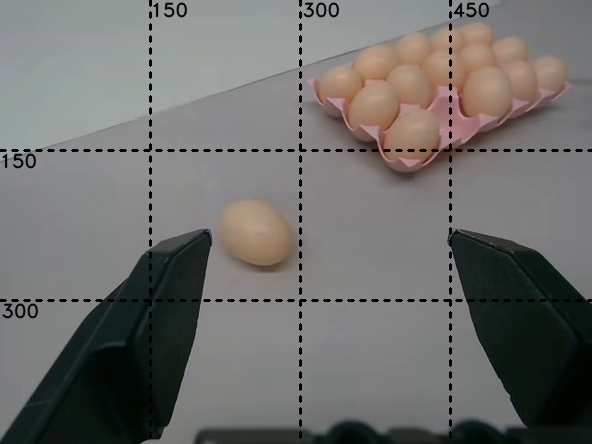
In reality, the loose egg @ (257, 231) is 43 mm wide.
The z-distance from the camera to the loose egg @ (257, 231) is 212 mm.
